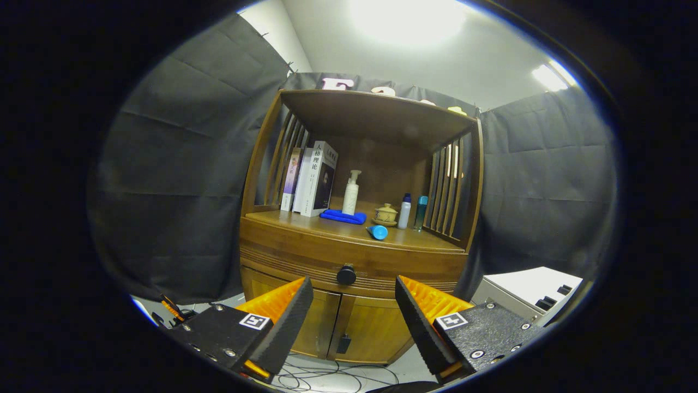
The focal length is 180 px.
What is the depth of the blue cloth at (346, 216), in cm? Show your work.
Actual size ~ 14.6 cm
Endpoints: (321, 213), (365, 219)
Apparent size = sqrt((365 - 321)**2 + (219 - 213)**2) = 44 px
Depth = focal length * actual size / apparent size = 180 * 14.6 / 44 = 59.7 cm
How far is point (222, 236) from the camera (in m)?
0.79
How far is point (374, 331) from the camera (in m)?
0.35
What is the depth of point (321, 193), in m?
0.59
